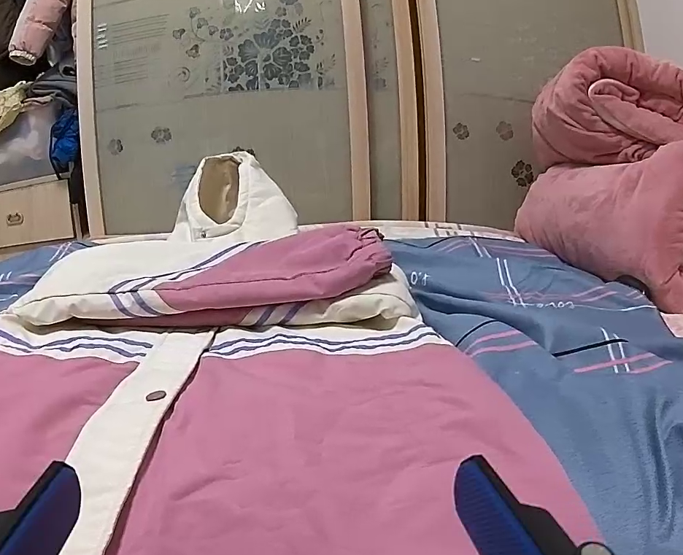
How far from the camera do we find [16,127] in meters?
1.149

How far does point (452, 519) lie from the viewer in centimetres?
18.7

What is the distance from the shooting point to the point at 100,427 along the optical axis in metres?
0.247

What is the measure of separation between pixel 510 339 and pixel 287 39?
3.514 feet

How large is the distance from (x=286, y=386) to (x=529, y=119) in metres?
1.270

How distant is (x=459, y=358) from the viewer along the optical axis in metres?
0.360

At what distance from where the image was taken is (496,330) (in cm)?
42.3

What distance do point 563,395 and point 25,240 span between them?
1.538 metres

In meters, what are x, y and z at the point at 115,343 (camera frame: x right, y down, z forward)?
(-0.216, 0.060, 0.390)

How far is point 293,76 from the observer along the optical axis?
3.834 feet

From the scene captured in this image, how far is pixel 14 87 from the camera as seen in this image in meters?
1.125

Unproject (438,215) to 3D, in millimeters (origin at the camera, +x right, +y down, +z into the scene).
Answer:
(290, -186, 1306)

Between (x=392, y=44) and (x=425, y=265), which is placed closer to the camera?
(x=425, y=265)

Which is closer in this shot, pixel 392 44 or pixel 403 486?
pixel 403 486

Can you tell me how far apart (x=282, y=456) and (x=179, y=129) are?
115.2cm

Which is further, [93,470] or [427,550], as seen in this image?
[93,470]

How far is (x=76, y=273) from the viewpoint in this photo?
1.563 feet

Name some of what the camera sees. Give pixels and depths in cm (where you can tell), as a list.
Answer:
- rolled pink quilt [650, 203]
- white hood [234, 195]: 77.0 cm
- white button strip [125, 443]: 23.1 cm
- blue plaid cover [643, 385]: 31.6 cm
